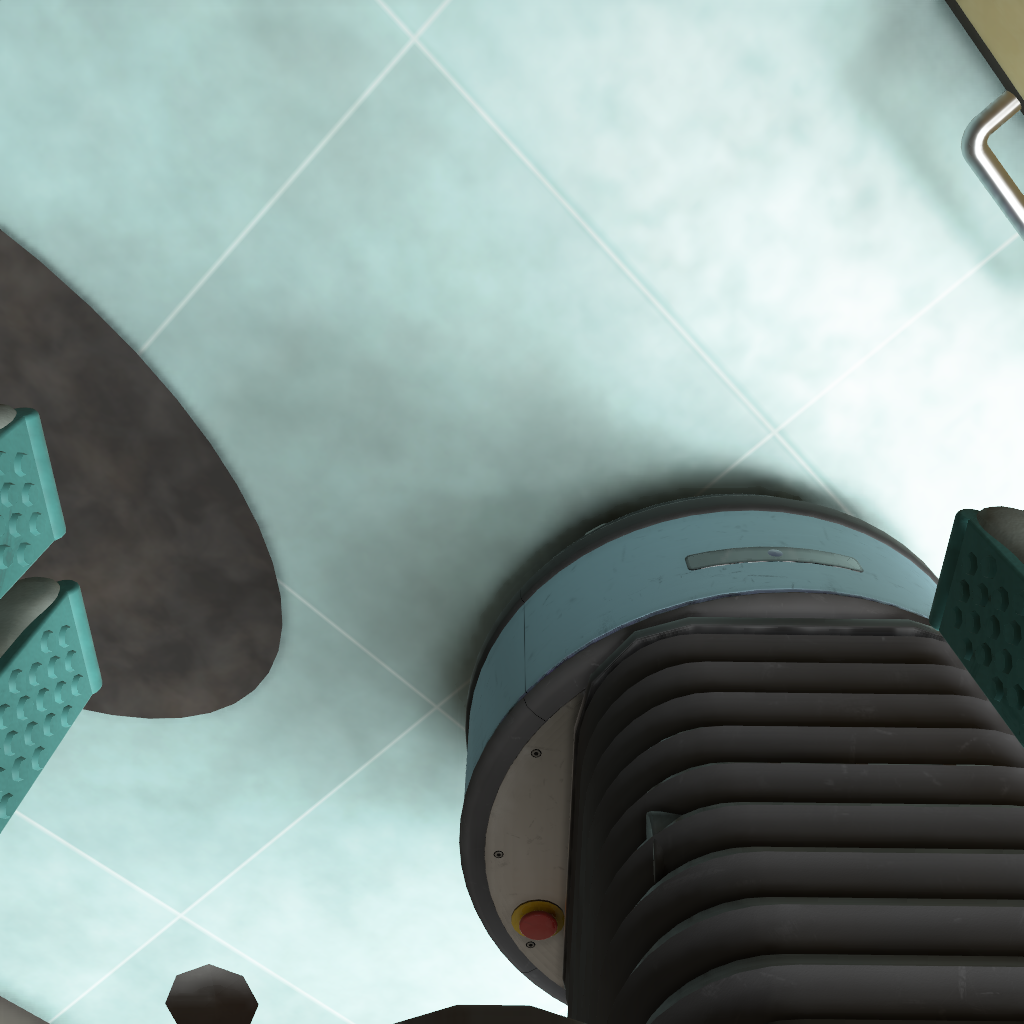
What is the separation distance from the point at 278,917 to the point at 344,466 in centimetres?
62.3

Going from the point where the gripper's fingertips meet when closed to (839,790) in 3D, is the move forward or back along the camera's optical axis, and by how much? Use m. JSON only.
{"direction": "forward", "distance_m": 0.417}

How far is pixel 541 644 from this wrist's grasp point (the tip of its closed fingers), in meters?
0.660

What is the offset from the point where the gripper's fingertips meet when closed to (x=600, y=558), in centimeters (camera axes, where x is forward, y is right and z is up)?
(69.5, 7.8, -3.4)

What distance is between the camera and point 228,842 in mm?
1123

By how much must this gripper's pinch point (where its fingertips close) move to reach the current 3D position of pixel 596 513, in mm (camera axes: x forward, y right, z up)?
(796, 83, 5)

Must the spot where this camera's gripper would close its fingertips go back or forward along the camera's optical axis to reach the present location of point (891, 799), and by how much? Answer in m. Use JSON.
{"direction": "forward", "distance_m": 0.415}

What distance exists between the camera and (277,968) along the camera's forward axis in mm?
1219

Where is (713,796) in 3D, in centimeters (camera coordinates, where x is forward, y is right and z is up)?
(54.9, 11.7, -16.5)

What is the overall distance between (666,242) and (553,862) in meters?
0.537

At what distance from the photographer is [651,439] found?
894 mm

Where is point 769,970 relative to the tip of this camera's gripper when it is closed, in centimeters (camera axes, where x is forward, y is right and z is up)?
(30.1, 11.8, -20.3)

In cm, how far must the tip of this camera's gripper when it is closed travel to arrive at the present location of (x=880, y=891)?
44.4

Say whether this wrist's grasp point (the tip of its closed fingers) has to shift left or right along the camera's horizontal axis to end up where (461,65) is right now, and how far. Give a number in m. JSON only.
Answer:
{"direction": "left", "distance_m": 0.040}

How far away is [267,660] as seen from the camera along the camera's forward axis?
3.281 ft

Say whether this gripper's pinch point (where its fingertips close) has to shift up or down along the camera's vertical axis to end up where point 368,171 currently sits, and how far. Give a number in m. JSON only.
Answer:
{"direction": "up", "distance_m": 0.290}

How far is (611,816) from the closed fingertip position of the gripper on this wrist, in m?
0.512

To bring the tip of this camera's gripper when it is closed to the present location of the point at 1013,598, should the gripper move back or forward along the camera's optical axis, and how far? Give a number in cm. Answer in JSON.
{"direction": "back", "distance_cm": 2.0}

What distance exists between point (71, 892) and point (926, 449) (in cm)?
109.9

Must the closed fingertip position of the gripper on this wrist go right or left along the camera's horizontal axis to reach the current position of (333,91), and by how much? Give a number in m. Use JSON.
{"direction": "left", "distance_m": 0.143}
